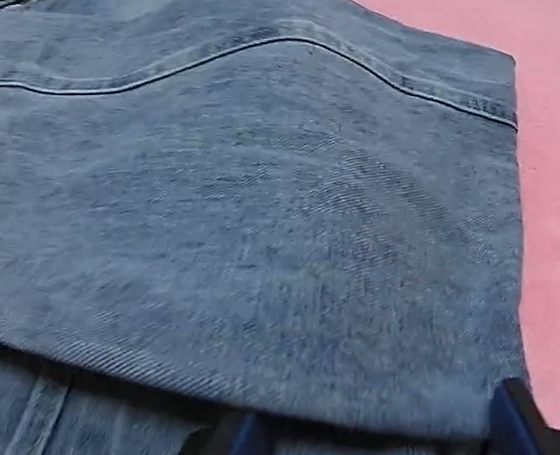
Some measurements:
Query: what is the distance from camera to the spot at 496,29 minus the distance to the spot at 248,278
1: 0.165 m 2: 0.327 m 3: 0.232 m 4: 0.117 m
Result: 1: 0.165 m
Query: Identify whichever of the spot at 442,116 and the spot at 47,429 lies farther from the camera.
1: the spot at 442,116 2: the spot at 47,429
Result: 1: the spot at 442,116
Query: Can you tell if the spot at 52,96 is closer to the camera than the spot at 329,450?
1: No 2: Yes
Result: 1: No
Query: Between the spot at 52,96 and the spot at 496,29, how far is it?
1: 0.281 m 2: 0.135 m 3: 0.584 m 4: 0.065 m
Result: 1: 0.281 m
Query: Find the depth of the spot at 331,255.
1: 0.250 m 2: 0.130 m 3: 0.068 m 4: 0.036 m
Result: 2: 0.130 m
